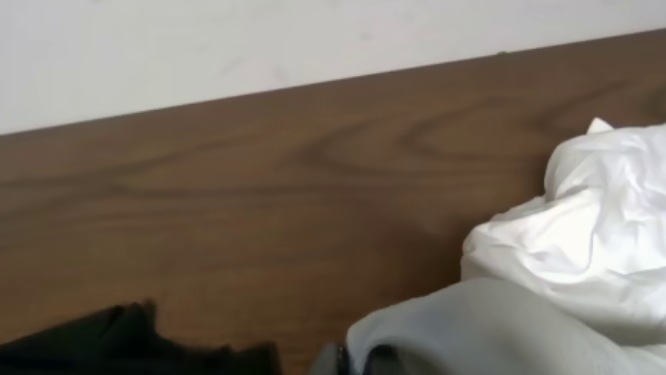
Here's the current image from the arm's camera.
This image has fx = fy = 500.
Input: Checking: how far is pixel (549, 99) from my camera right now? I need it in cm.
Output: 43.2
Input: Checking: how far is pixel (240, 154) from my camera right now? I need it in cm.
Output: 45.6
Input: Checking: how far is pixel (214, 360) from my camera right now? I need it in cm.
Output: 30.0
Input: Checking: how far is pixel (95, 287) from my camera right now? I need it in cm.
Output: 38.5
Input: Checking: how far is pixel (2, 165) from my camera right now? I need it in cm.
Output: 50.7
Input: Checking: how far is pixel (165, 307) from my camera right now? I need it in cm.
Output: 36.2
